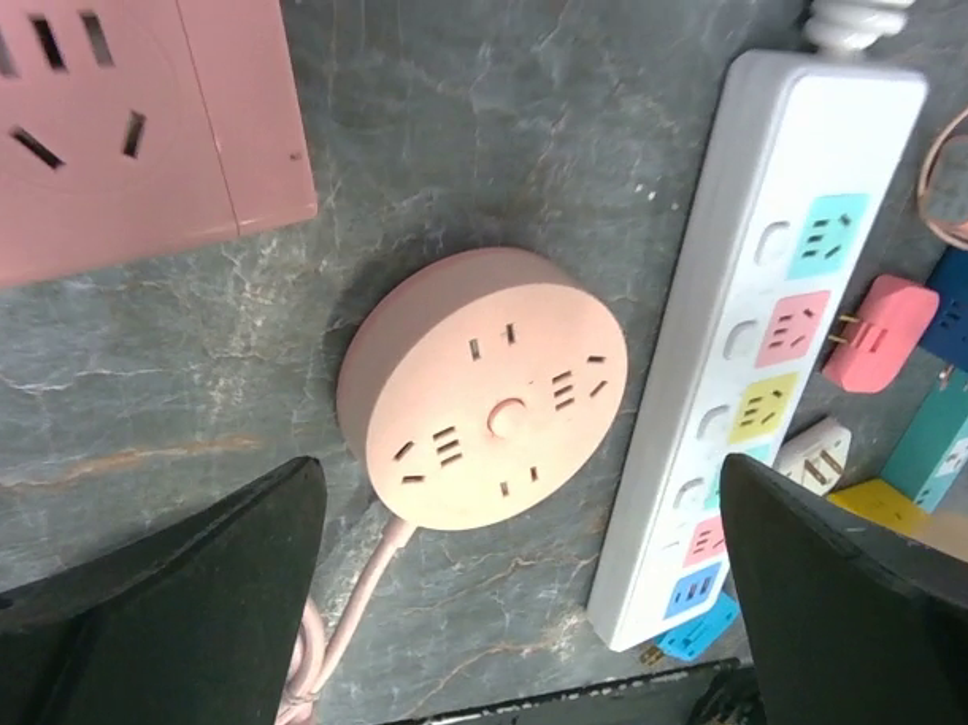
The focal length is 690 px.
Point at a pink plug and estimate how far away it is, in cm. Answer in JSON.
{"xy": [878, 333], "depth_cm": 36.3}
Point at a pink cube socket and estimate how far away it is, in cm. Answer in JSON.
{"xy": [84, 129], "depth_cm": 10.6}
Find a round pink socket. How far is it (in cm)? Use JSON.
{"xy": [487, 389], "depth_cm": 22.2}
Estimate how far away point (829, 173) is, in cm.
24.9
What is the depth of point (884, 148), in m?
0.257
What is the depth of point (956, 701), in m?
0.068
